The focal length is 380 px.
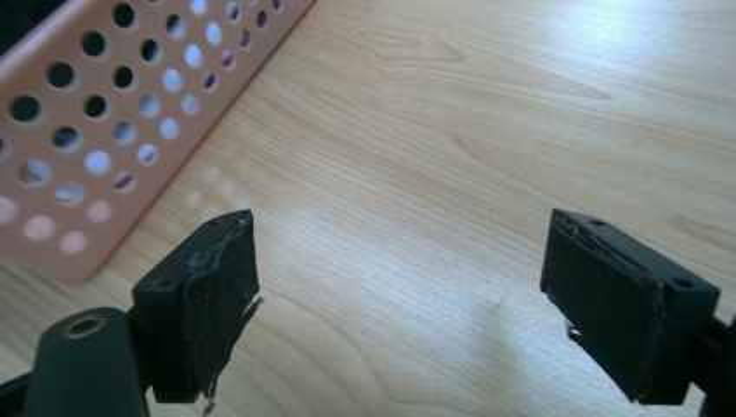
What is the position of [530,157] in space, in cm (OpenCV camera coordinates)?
(7.2, -2.3, 16.7)

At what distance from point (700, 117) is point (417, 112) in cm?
12.4

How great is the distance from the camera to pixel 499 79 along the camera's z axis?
188 mm

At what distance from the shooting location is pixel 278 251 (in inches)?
6.38

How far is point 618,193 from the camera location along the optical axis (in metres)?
0.155

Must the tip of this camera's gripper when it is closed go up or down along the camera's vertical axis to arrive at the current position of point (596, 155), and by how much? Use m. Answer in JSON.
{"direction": "up", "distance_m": 0.029}

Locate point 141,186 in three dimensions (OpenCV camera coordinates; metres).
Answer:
(-0.101, -0.010, 0.168)

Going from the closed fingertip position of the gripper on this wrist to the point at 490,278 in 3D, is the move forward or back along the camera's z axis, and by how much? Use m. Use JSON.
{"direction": "forward", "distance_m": 0.034}

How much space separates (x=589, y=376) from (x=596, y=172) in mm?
82

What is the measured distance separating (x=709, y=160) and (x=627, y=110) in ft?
0.123

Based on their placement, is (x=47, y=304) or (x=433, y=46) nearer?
(x=47, y=304)

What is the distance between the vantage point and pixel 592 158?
0.535 ft

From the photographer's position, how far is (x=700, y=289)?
6.0 cm

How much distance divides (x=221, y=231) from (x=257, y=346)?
8.1 centimetres

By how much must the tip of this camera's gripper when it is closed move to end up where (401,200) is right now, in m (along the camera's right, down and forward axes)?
(0.006, -0.010, 0.053)

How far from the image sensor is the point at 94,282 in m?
0.166

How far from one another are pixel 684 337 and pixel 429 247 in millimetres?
96

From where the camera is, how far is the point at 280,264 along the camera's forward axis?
159 millimetres

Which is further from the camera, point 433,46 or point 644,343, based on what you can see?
point 433,46

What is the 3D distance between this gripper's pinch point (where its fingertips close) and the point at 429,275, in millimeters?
45

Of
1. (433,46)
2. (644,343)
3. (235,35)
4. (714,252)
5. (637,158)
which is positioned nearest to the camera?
(644,343)

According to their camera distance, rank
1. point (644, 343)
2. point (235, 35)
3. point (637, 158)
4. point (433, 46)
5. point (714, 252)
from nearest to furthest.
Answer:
1. point (644, 343)
2. point (714, 252)
3. point (637, 158)
4. point (235, 35)
5. point (433, 46)

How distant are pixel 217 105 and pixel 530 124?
0.152 m

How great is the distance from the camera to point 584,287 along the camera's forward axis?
8.0 cm

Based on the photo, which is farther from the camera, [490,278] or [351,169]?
[351,169]

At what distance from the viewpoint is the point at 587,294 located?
7.9 cm

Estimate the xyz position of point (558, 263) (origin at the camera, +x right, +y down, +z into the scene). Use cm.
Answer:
(4.5, 1.3, 8.9)
